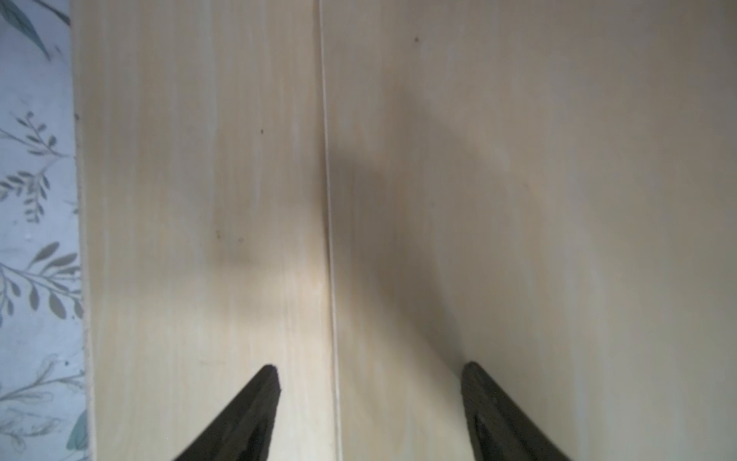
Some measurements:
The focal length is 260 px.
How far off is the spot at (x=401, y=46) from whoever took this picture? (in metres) 0.104 metres.
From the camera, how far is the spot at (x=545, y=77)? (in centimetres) Looks like 9.2 centimetres.
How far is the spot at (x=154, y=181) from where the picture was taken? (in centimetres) The spot at (x=154, y=181) sits about 12.8 centimetres away.
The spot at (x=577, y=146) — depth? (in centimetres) 9.3 centimetres.
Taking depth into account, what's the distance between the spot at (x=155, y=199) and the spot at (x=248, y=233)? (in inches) I get 1.9 inches.
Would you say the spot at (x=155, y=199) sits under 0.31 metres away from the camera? Yes.
